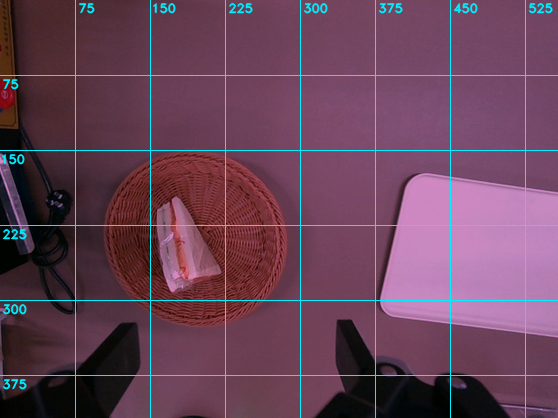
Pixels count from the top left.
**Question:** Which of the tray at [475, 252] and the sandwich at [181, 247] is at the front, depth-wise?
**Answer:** The closer one is the sandwich.

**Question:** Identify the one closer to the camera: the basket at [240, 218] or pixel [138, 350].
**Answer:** Looks like pixel [138, 350].

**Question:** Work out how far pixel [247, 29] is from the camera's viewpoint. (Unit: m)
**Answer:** Approximately 0.522m.

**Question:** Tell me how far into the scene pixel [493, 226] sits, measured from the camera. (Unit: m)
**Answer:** About 0.586m from the camera.

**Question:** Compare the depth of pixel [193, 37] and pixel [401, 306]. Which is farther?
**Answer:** Pixel [401, 306], by depth.

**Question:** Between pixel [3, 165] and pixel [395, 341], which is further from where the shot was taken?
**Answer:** That's pixel [395, 341].

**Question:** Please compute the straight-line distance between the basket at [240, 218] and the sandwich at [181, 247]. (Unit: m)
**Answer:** 0.114m

